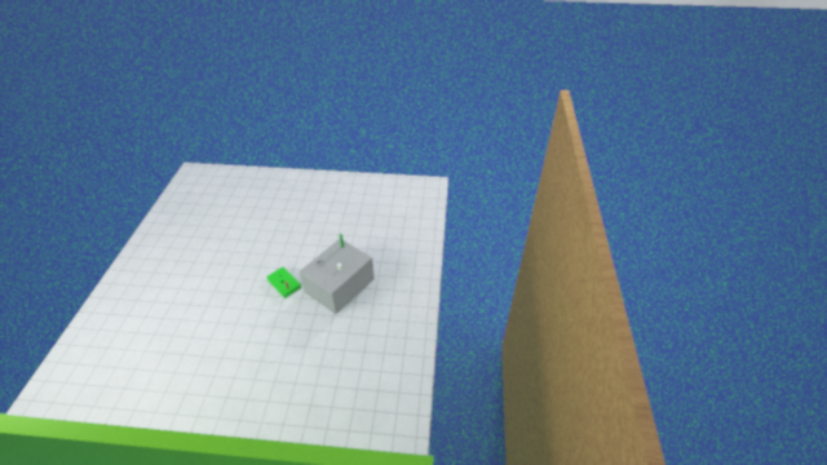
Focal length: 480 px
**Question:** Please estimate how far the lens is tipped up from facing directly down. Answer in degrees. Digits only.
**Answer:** 45

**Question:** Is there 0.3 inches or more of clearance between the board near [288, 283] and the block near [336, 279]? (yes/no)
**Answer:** Yes

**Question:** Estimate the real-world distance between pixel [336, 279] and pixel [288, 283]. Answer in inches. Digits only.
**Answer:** 5.7

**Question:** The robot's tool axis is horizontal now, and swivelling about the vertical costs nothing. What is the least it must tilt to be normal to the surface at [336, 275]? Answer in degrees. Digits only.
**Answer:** 89

